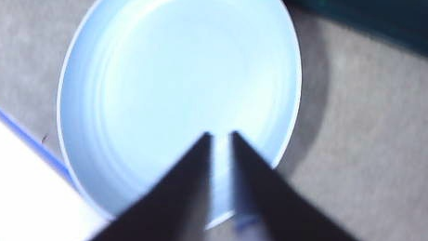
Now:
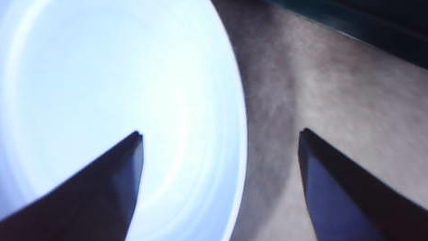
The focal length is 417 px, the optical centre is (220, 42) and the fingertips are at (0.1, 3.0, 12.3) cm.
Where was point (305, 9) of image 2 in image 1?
[341, 17]
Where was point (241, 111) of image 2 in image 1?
[297, 86]
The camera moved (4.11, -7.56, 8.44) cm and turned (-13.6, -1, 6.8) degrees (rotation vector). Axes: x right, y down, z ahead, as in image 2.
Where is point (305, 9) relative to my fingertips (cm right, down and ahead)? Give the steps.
Same point in image 1: (341, 17)
Lens distortion: small
Without the rotation = (341, 17) rotated by (13.6, 1, -6.8) degrees = (345, -102)
Parallax in y = -102 − 9 = -111 px
Pixels from centre = -102 − 42 = -144 px
Depth = (focal length × move down − pixels from centre × move ahead) ÷ parallax = (417 × (-7.56) − (-144) × 8.44) ÷ (-111) = (-3152.52 − (-1215.36)) ÷ (-111) = -1937.16 ÷ (-111) = 17.5 cm
Right of the camera = (x − centre x) × depth ÷ focal length = (305 − 220) × 17.5 ÷ 417 = 3.6 cm
Down from the camera = (y − centre y) × depth ÷ focal length = (9 − 42) × 17.5 ÷ 417 = -1.4 cm
Offset = (right, down, depth) − fingertips = (3.6, -1.4, 17.5) − (0.1, 3.0, 12.3) = (3.5, -4.4, 5.2) cm
Between the fingers? no
